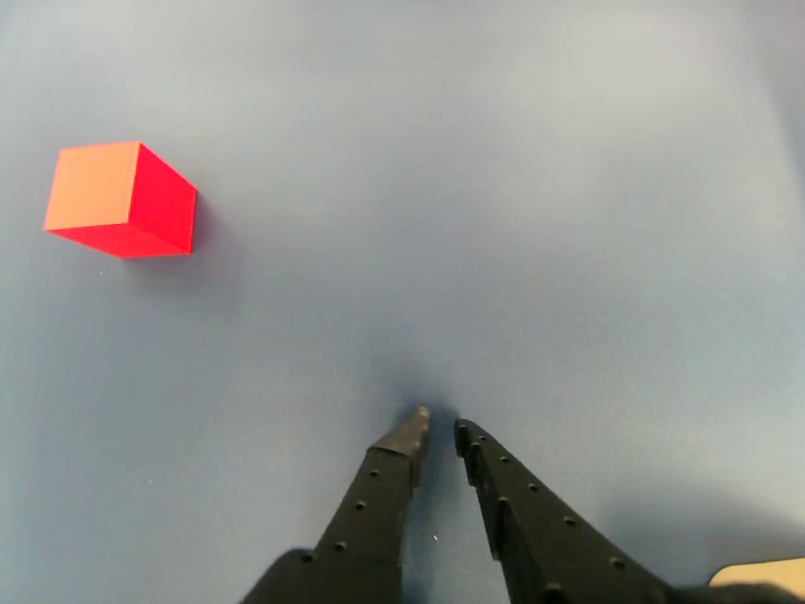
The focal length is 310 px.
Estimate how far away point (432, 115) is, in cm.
14.8
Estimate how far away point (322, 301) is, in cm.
13.6
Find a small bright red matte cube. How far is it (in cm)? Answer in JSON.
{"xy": [121, 201], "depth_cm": 11.4}
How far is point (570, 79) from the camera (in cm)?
14.8
